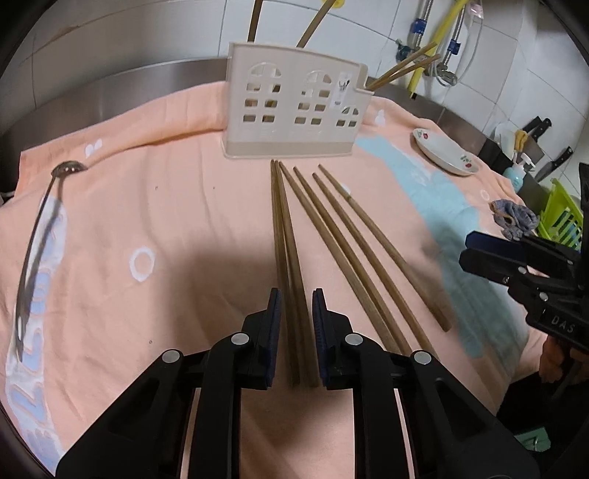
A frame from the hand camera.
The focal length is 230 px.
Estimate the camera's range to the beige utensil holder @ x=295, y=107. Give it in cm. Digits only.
23.1
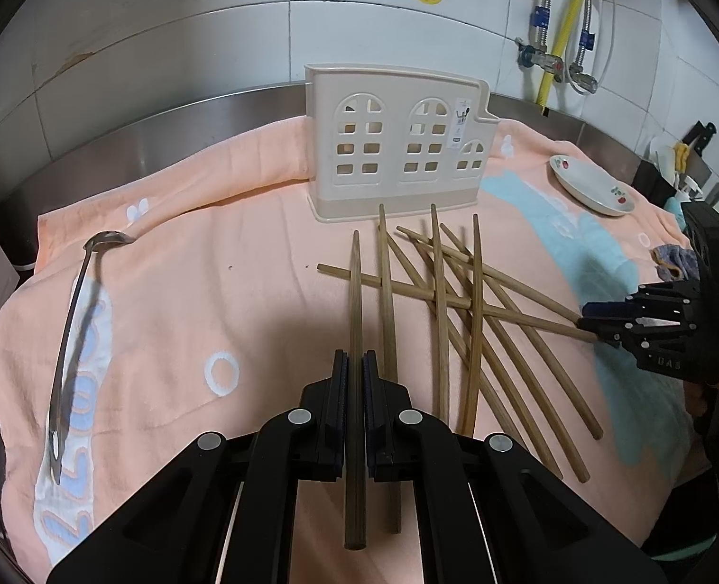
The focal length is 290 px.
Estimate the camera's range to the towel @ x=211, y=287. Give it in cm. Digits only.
20.4
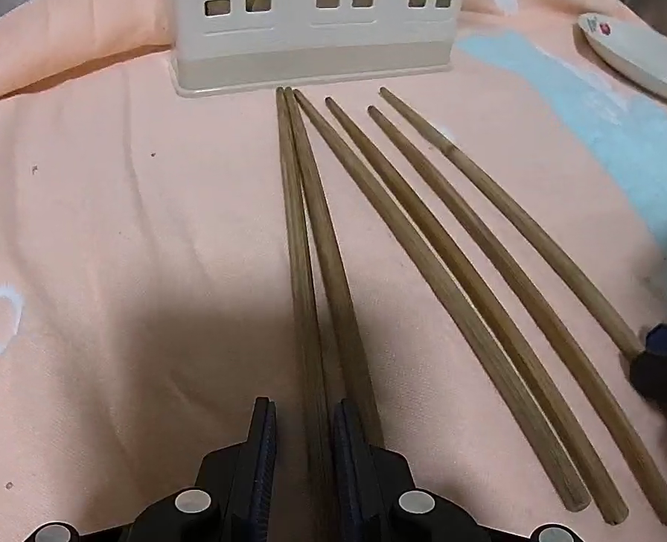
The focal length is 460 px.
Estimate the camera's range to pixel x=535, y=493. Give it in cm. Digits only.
11.4
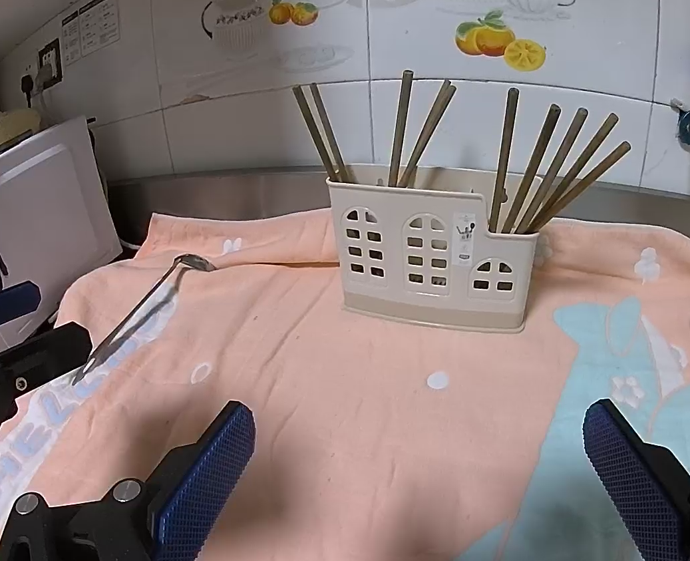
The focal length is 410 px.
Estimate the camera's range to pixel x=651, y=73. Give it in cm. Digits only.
31.4
